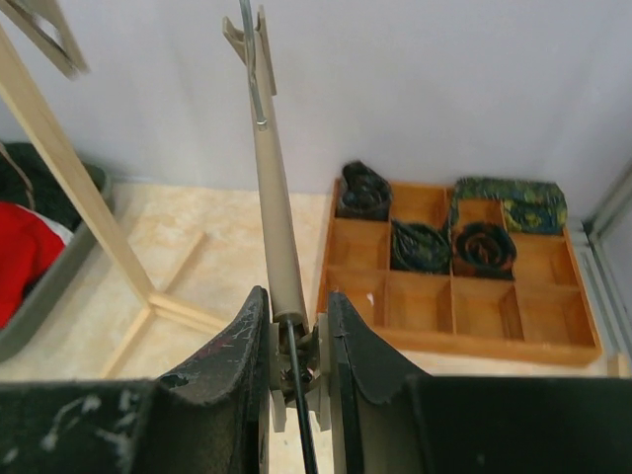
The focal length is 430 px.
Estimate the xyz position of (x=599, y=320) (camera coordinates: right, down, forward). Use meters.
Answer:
(0.403, 0.119, 0.596)

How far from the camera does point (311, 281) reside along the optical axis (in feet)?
2.04

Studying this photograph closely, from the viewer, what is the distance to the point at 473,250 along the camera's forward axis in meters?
0.58

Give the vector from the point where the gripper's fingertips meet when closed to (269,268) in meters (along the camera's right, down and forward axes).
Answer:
(-0.013, -0.011, -0.004)

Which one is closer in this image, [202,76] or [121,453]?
[121,453]

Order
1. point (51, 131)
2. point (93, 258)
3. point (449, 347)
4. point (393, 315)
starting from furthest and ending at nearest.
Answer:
1. point (93, 258)
2. point (393, 315)
3. point (449, 347)
4. point (51, 131)

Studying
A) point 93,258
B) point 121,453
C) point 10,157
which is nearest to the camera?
point 121,453

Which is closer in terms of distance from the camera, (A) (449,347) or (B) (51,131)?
(B) (51,131)

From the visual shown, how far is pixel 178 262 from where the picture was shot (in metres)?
0.62

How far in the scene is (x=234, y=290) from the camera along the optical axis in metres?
0.61

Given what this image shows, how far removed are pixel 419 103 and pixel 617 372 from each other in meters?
0.42

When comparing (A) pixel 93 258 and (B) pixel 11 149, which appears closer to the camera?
(A) pixel 93 258

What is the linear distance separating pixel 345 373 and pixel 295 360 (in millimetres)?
36

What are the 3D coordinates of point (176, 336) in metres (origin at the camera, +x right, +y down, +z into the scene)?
(-0.187, 0.133, 0.571)

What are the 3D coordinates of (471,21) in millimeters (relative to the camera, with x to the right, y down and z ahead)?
(182, -253, 497)

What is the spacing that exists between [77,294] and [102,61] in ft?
1.08

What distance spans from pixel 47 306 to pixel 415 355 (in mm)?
499

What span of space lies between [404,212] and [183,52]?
39.2 cm

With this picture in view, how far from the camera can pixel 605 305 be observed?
2.006 ft

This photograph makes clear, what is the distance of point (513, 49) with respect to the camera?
0.52 metres

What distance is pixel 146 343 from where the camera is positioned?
565 millimetres

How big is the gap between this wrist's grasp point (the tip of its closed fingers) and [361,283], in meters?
0.46

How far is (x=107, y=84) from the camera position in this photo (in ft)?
2.02

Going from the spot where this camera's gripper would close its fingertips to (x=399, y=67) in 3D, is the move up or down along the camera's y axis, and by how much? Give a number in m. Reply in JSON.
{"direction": "up", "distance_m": 0.239}

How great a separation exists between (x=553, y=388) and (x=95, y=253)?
0.72 meters

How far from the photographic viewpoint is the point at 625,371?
0.51m

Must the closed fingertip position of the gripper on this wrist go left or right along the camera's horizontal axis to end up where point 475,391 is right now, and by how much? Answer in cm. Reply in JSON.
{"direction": "right", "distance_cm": 1.7}
